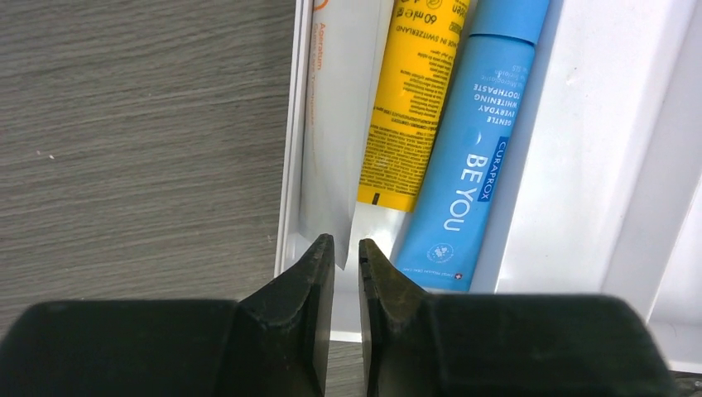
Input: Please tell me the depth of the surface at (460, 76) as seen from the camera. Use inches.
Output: 6
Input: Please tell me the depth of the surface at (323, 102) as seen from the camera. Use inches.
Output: 6
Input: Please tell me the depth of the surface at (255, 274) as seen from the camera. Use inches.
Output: 8
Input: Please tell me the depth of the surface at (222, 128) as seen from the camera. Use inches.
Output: 7
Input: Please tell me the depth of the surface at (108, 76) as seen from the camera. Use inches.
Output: 7
